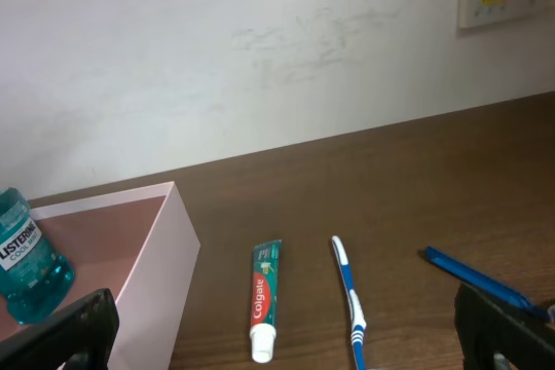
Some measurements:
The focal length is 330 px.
Prompt: If the image were flipped so that left becomes right, which side of the blue-white toothbrush at (358, 322) would the toothpaste tube at (266, 251) be on, right or left?
Response: right

Prompt: In image pixel coordinates, with x growing rightward, does the toothpaste tube at (266, 251) have a smaller x value than the blue-white toothbrush at (358, 322)?
Response: yes

Prompt: For a loop over y counting down from height-1 in top-left-origin pixel coordinates, which is reached first, the toothpaste tube at (266, 251) or the blue-white toothbrush at (358, 322)?
Response: the blue-white toothbrush

